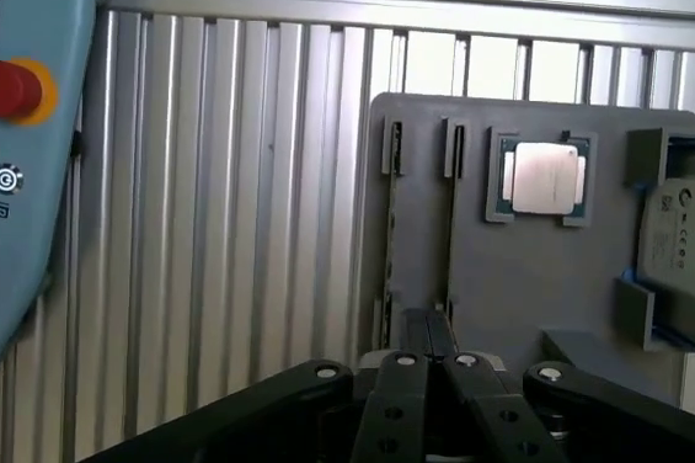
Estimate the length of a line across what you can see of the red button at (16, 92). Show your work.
True span ≈ 2.7 cm
Endpoints: (16, 65), (16, 117)
Span in the image = 117 - 65 = 52 px
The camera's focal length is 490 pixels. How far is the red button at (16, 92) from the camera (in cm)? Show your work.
Depth = focal length · true span / span in the image = 490 · 2.7 / 52 = 25.4 cm
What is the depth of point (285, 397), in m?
0.09
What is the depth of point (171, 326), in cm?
31.2
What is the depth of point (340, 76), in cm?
31.0
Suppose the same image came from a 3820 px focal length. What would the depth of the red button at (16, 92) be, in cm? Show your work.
Depth = focal length · true span / span in the image = 3820 · 2.7 / 52 = 198.3 cm
